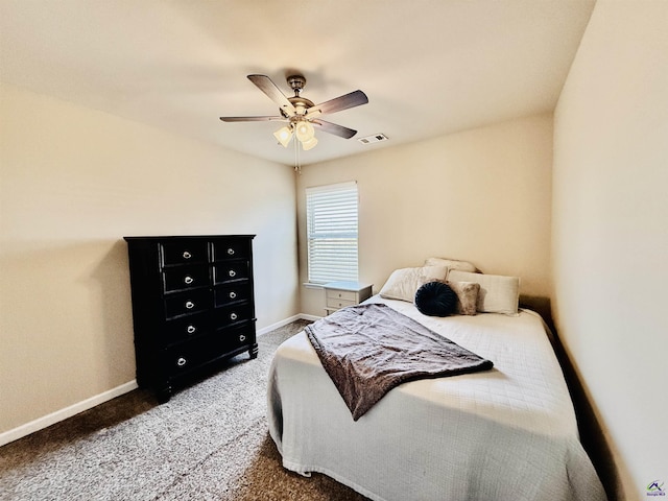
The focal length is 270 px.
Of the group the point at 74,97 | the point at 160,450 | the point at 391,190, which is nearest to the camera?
the point at 160,450

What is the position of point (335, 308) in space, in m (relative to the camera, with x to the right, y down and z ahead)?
(0.02, 0.71, 3.37)

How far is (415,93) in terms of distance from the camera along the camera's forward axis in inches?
83.1

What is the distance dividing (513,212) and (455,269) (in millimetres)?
781

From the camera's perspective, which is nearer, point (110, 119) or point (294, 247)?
point (110, 119)

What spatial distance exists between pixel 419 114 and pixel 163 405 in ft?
10.9

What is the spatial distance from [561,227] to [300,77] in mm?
2197

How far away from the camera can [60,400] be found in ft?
6.84

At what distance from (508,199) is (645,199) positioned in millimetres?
2067

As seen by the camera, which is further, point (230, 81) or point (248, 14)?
point (230, 81)

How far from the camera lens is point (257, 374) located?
106 inches

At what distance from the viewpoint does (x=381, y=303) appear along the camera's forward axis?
8.79ft

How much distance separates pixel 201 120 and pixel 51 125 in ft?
3.43

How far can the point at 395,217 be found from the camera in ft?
11.2

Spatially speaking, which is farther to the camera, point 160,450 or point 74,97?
point 74,97

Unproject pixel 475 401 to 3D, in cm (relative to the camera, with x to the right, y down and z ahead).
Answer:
(59, 63, 115)

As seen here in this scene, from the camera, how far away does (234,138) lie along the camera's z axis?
116 inches

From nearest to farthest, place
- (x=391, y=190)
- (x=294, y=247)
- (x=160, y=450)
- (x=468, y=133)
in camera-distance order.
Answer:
(x=160, y=450) → (x=468, y=133) → (x=391, y=190) → (x=294, y=247)

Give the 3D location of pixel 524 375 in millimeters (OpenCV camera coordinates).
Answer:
(923, 604, 1325)

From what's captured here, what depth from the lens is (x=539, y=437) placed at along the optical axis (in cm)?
100

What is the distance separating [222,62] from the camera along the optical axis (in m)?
1.68

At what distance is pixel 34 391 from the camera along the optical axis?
1971 millimetres

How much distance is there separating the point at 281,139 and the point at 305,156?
5.65ft
